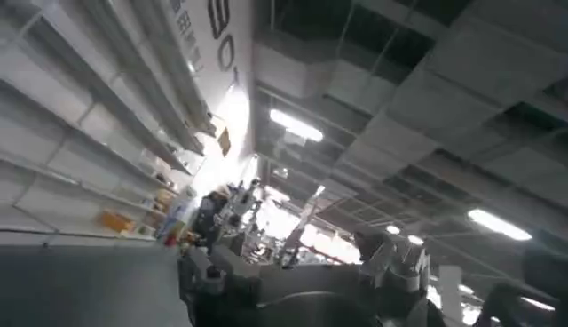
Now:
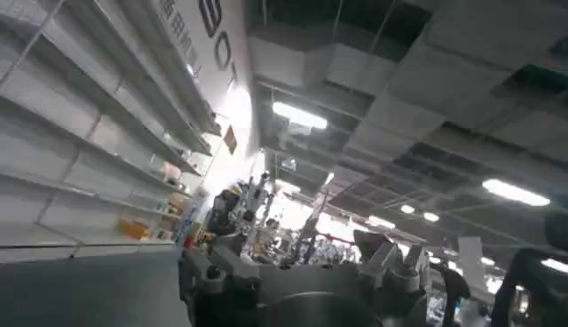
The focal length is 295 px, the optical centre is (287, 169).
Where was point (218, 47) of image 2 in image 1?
[222, 49]
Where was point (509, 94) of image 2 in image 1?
[502, 128]
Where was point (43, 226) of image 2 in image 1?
[19, 209]
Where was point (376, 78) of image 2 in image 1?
[375, 98]
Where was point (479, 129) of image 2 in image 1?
[470, 159]
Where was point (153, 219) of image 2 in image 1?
[137, 214]
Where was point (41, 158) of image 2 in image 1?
[26, 140]
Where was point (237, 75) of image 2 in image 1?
[238, 79]
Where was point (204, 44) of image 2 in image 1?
[208, 45]
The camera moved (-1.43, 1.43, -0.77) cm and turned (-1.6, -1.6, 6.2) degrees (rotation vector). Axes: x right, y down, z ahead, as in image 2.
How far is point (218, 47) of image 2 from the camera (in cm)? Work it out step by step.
Same point in image 1: (222, 49)
Lens distortion: small
Corrected for the turn = (222, 49) rotated by (1.6, 1.6, -6.2) degrees = (217, 47)
Disparity in x = 217 − 218 = -1 px, too small to triangulate
Depth by eye ≈ 383.8 cm
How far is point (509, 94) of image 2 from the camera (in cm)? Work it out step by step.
Same point in image 1: (502, 128)
Lens distortion: small
Corrected for the turn = (502, 128) rotated by (1.6, 1.6, -6.2) degrees = (510, 95)
Disparity in x = 510 − 509 = 1 px, too small to triangulate
Depth by eye ≈ 365.0 cm
